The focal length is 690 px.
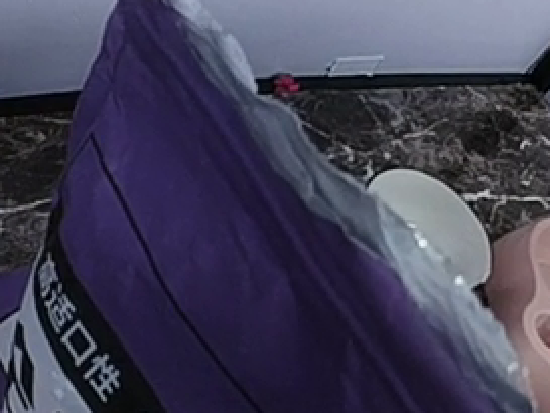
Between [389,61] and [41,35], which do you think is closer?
[41,35]

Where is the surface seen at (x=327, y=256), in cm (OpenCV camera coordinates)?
(0.8, 0.7, 9.9)

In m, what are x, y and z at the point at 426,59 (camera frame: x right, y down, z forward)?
(0.170, -0.169, 0.767)

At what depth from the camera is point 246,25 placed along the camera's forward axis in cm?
58.2

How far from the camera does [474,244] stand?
0.518 m

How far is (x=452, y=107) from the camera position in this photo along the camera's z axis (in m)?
0.731

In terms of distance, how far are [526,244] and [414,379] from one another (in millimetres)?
509

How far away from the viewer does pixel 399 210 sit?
531 millimetres

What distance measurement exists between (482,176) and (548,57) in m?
0.317

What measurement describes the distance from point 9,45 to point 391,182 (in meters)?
0.306

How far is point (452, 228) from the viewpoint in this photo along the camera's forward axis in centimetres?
52.8

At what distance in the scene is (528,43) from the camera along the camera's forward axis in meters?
0.845

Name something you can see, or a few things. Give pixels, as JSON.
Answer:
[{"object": "white bowl", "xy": [426, 222]}]

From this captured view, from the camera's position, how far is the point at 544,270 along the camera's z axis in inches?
23.83

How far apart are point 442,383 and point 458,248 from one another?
44.7 cm

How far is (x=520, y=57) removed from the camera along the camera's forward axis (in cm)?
86.7
